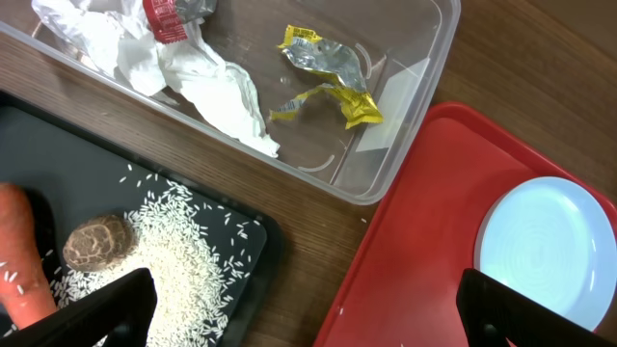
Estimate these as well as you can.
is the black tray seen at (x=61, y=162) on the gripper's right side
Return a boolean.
false
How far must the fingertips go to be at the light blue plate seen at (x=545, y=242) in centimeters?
37.9 cm
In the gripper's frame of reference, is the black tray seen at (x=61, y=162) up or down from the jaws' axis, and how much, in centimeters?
down: 3.2 cm
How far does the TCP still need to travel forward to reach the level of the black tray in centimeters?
16.5 cm
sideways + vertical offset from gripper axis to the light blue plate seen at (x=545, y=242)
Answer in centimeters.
right: 27.1 cm, down: 15.4 cm
